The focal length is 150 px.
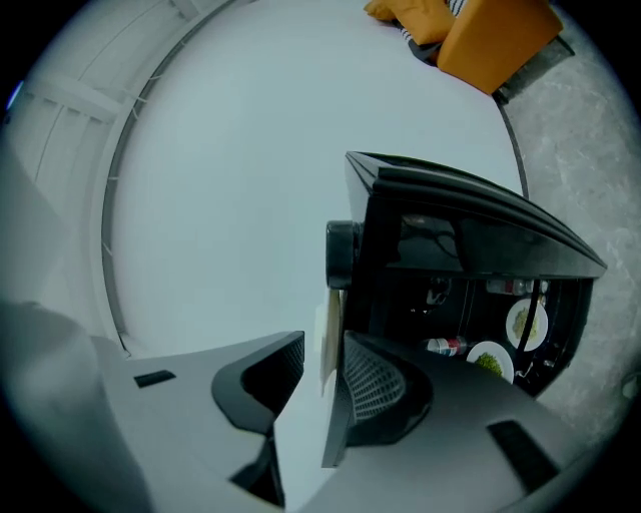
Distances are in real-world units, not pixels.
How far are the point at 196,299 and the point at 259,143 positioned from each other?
628 mm

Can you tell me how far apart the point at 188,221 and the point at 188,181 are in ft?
0.553

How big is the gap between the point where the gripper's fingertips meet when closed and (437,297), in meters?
0.139

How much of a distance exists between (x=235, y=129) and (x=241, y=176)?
21.8cm

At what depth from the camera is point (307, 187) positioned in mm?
422

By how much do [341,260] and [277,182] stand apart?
1.453ft

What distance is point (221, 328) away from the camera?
49.1cm

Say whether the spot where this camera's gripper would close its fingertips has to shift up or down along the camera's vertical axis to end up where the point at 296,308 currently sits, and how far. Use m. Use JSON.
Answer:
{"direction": "down", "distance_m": 0.105}

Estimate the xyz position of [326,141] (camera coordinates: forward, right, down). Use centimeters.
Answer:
(40.3, 1.3, -36.0)

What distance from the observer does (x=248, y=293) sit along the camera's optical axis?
470 mm

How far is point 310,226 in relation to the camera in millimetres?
431

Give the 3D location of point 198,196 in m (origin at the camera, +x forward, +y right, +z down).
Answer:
(0.458, -0.465, -0.231)

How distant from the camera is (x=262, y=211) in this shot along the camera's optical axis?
0.441 m

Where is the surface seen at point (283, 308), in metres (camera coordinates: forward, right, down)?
(0.463, -0.121, 0.161)

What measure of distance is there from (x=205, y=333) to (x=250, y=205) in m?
0.547

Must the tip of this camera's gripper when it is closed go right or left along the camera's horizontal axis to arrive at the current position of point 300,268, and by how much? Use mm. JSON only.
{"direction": "left", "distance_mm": 55}

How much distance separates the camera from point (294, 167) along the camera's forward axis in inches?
16.53

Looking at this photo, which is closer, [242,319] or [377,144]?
[377,144]

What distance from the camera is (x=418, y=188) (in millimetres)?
46

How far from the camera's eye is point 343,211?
1.374 feet

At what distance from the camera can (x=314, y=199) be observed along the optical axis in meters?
0.423

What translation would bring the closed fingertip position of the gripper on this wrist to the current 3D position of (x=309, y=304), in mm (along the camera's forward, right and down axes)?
(348, -29, 90)

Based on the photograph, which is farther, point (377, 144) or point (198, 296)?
point (198, 296)

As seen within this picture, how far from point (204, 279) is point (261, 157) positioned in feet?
1.569
